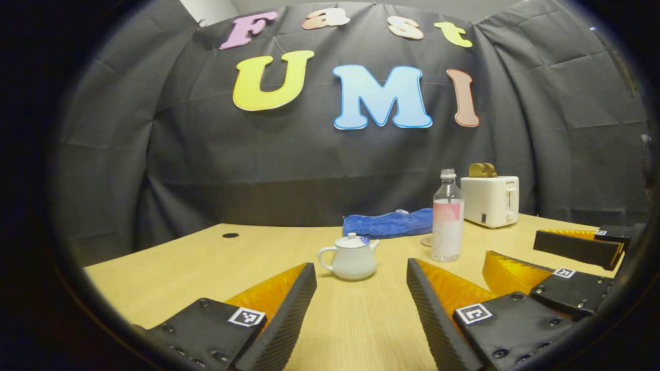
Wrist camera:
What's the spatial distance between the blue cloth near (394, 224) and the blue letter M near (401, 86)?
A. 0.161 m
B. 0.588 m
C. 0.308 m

B

